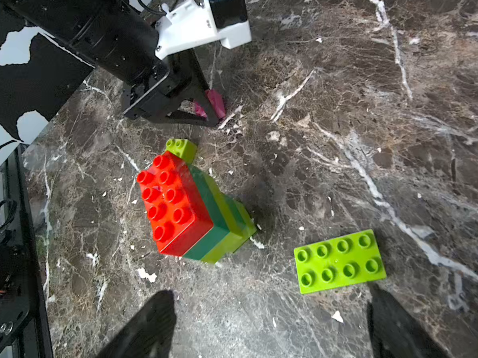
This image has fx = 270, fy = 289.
Suppose someone exchanges the positions of the flat lime-green studded plastic brick @ (x=340, y=260) and the small pink plastic brick @ (x=216, y=99); where would the small pink plastic brick @ (x=216, y=99) sit relative to the flat lime-green studded plastic brick @ (x=340, y=260) in the photo, left or right?
right
If this photo were rotated 180 degrees, would the red toy brick @ (x=195, y=216) end up to the right or left of the flat lime-green studded plastic brick @ (x=340, y=260)?
right
If the camera moved only as far as the red toy brick @ (x=195, y=216) is away, would it still fall short of the small pink plastic brick @ (x=216, y=99)?
yes
If the camera fired its flash, would the small pink plastic brick @ (x=216, y=99) catch more of that light than the red toy brick @ (x=195, y=216)?
no
On a round trip from its current spot to the small pink plastic brick @ (x=216, y=99) and back, does the gripper's return leg head left in the camera view?
no
